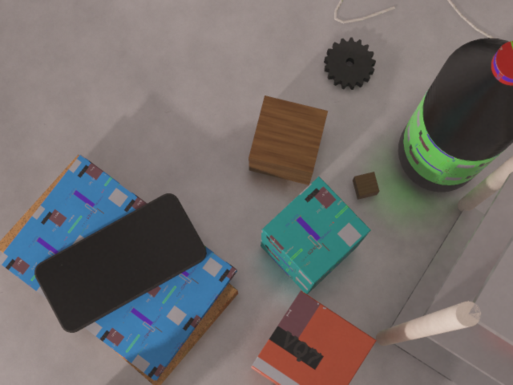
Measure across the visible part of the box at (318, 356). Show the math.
Actual size ≈ 7.2 cm
Endpoints: (275, 329), (352, 378)
Size in pixels = √((352 - 275)² + (378 - 329)²) = 91 px
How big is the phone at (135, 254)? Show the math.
Actual size ≈ 15.4 cm
Endpoints: (49, 302), (192, 223)
Size in pixels = √((192 - 49)² + (302 - 223)²) = 163 px
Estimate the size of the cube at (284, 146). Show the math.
Actual size ≈ 8.1 cm
Endpoints: (277, 176), (296, 102)
Size in pixels = √((296 - 277)² + (176 - 102)²) = 76 px
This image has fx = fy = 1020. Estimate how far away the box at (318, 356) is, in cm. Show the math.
Depth = focal length · actual size / size in pixels = 1020 · 7.2 / 91 = 80.7 cm
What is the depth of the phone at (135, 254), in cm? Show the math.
Depth = focal length · actual size / size in pixels = 1020 · 15.4 / 163 = 96.4 cm
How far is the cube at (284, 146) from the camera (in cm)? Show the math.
Depth = focal length · actual size / size in pixels = 1020 · 8.1 / 76 = 108.7 cm
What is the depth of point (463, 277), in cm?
83.0
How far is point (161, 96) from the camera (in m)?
1.07
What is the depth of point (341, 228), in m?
0.92
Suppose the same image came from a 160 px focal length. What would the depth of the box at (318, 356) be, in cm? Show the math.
Depth = focal length · actual size / size in pixels = 160 · 7.2 / 91 = 12.7 cm
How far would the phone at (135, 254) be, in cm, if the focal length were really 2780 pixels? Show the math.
Depth = focal length · actual size / size in pixels = 2780 · 15.4 / 163 = 262.7 cm
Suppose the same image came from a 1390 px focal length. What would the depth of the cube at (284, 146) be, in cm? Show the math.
Depth = focal length · actual size / size in pixels = 1390 · 8.1 / 76 = 148.1 cm
